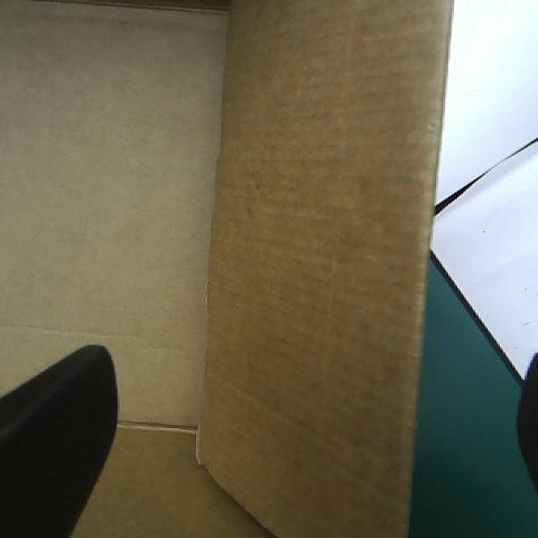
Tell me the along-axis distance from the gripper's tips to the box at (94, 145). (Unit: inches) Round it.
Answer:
About 6in.
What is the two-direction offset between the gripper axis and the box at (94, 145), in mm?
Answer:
98mm left, then 27mm up.
